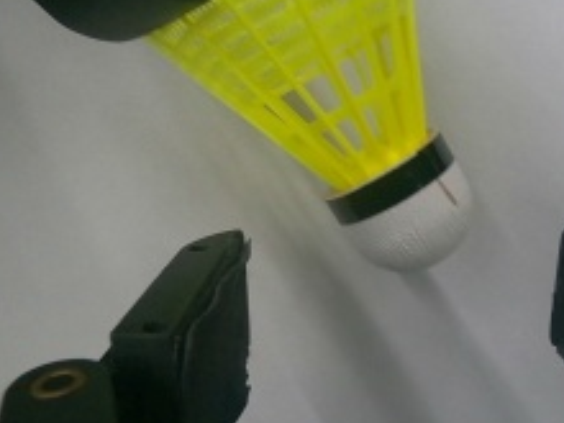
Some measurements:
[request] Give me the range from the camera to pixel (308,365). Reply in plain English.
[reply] The depth of pixel (308,365) is 13 centimetres.
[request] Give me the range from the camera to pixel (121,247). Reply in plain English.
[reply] The depth of pixel (121,247) is 15 centimetres.
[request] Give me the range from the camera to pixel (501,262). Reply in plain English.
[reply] The depth of pixel (501,262) is 13 centimetres.
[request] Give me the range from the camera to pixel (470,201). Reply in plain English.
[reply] The depth of pixel (470,201) is 10 centimetres.
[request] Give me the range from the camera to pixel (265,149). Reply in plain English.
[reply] The depth of pixel (265,149) is 15 centimetres.
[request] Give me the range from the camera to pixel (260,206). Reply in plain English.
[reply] The depth of pixel (260,206) is 15 centimetres.
